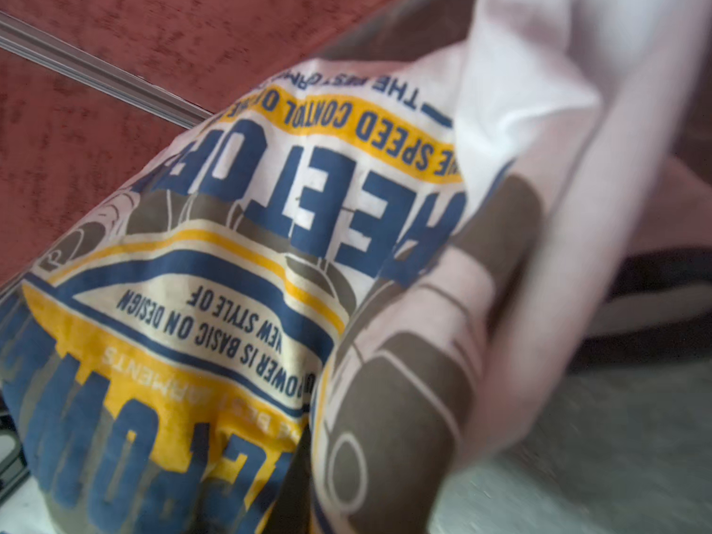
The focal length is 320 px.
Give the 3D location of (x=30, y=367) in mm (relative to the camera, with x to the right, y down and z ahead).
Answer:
(-112, 32, 102)

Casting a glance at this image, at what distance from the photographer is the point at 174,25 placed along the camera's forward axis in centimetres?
39.1

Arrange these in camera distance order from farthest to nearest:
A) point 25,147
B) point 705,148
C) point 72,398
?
point 25,147, point 705,148, point 72,398

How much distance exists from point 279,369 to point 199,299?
0.037 m

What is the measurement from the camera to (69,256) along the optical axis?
4.51 inches

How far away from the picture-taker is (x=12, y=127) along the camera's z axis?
437 mm

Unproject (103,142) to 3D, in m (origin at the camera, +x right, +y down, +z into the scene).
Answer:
(-0.437, -0.202, 0.514)

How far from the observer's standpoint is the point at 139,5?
0.365 meters

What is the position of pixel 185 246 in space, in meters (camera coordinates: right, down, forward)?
(-0.063, -0.007, 0.112)

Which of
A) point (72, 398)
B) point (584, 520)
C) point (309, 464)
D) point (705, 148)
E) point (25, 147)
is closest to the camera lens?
point (309, 464)

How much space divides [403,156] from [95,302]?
12.3cm

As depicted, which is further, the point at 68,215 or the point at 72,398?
the point at 68,215

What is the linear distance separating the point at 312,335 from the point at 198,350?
40 millimetres

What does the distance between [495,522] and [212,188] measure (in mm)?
199

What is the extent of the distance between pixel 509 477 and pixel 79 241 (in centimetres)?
22.2

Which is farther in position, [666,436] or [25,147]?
[25,147]

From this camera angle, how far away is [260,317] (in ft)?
0.380

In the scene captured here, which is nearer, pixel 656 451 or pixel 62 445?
pixel 62 445

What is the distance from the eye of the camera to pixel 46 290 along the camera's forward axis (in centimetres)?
10.9

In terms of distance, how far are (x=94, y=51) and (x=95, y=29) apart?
6.8 cm

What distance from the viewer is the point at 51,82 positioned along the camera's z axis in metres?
0.463

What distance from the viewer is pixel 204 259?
4.42 inches

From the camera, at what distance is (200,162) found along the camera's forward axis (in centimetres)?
12.4
